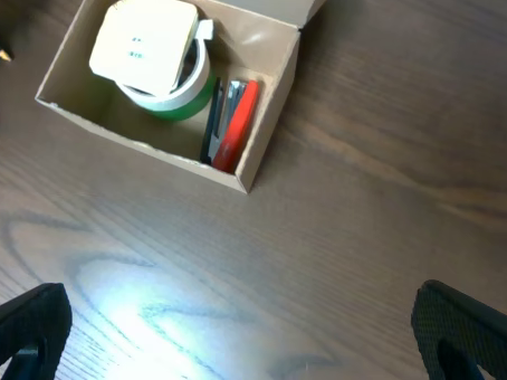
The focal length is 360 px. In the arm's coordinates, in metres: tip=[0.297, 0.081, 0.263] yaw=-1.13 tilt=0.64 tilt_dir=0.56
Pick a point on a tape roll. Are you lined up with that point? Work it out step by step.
Tape roll: pixel (177, 106)
Spot straight below the gripper: (263, 269)
Error right in the image ≈ -0.079 m
Error up in the image ≈ 0.150 m
Image right, in the arm's axes = (cos(yaw), sin(yaw)) = (cos(-1.13), sin(-1.13)) = (0.427, -0.904)
Image up, in the arm's axes = (-sin(yaw), cos(yaw)) = (0.904, 0.427)
Move = error right · image right + error up · image up = -0.079 · (0.427, -0.904) + 0.150 · (0.904, 0.427) = (0.102, 0.135) m
Target = tip + move = (0.297, 0.081) + (0.102, 0.135) = (0.399, 0.216) m
Length of the move = √(0.102² + 0.135²) = 0.169 m
Lined up (within 0.02 m)? 0.169 ≥ 0.02, so no
